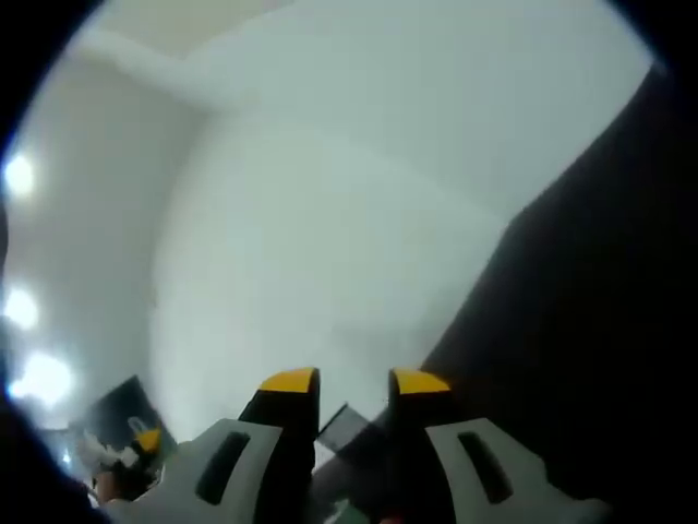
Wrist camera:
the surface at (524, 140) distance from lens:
0.198 meters.
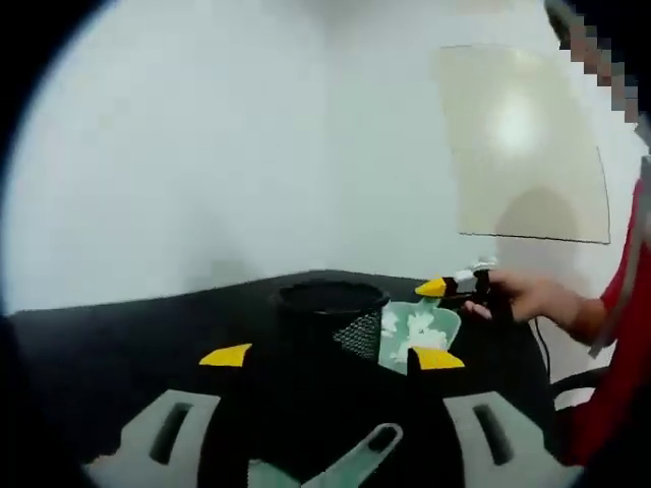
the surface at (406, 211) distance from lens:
0.669 meters.
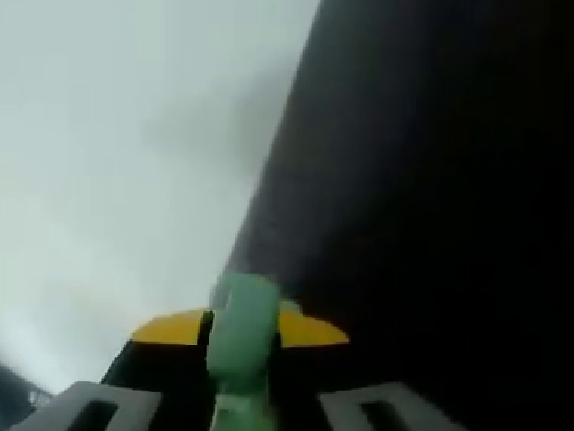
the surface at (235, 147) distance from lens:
0.610 meters.
